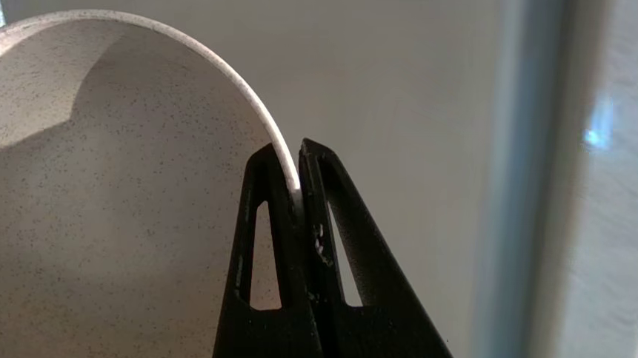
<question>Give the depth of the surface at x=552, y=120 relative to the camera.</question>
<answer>0.250m, roughly.</answer>
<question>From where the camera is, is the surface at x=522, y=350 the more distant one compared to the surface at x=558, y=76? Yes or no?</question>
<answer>yes</answer>
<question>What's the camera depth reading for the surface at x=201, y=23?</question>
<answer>0.251m.</answer>
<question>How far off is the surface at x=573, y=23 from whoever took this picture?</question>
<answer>Approximately 0.229m.</answer>
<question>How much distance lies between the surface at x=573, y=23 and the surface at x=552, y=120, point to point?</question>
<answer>I get 0.046m.</answer>
